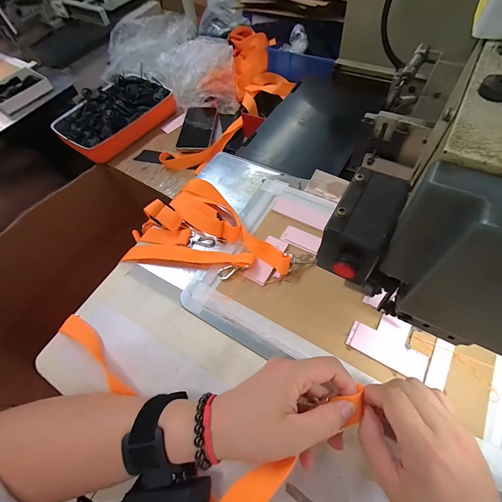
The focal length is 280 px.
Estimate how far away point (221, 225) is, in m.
0.376
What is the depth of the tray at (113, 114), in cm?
68.8
